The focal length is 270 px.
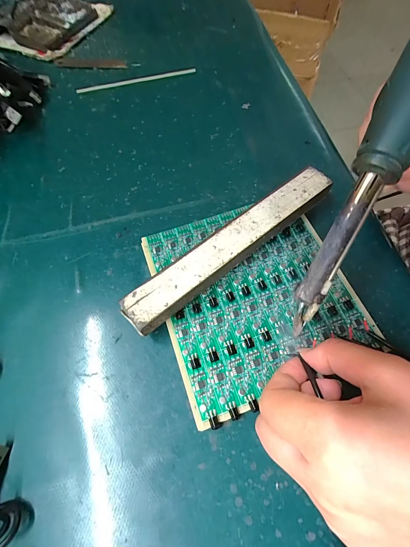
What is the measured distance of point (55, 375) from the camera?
19.8 cm

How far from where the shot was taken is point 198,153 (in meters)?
0.291

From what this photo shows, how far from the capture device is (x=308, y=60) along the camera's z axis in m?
0.988

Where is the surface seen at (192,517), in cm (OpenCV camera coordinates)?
(-0.7, 14.1, 15.9)

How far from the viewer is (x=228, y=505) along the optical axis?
161 millimetres

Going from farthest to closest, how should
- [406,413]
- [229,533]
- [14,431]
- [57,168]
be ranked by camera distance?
[57,168] → [14,431] → [229,533] → [406,413]

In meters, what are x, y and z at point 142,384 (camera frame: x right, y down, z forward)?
(-0.043, 0.077, 0.193)

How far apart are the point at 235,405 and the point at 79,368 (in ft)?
0.372

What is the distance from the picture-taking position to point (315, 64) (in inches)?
39.37

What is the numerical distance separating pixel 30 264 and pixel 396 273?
12.04 inches

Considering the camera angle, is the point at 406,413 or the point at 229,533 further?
the point at 229,533

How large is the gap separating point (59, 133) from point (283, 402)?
0.350 m

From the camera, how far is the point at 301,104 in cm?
31.9

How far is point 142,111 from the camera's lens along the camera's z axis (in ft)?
1.064

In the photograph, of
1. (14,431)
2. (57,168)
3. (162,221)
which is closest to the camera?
(14,431)

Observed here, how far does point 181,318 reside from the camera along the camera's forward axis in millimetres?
205

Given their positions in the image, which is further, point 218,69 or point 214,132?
point 218,69

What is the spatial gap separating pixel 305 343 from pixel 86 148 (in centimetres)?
29.3

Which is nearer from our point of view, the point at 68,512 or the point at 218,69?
the point at 68,512

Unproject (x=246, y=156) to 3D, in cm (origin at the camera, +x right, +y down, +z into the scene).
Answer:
(4.4, -12.4, 28.8)

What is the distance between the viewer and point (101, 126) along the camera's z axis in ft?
1.026

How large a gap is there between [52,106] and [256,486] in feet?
1.417

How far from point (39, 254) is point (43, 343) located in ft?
0.264
